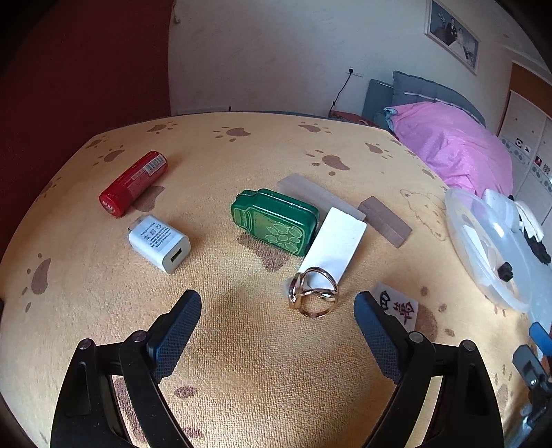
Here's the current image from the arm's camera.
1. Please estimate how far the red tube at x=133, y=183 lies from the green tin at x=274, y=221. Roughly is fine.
approx. 15 centimetres
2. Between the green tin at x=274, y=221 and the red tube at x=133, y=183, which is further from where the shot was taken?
the red tube
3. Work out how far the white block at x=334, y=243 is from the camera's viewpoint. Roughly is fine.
approx. 15 centimetres
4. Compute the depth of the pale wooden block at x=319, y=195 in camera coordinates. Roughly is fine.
approx. 20 centimetres
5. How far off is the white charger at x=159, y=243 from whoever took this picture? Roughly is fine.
approx. 14 centimetres
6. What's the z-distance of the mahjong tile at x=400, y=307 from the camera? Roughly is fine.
approx. 12 centimetres
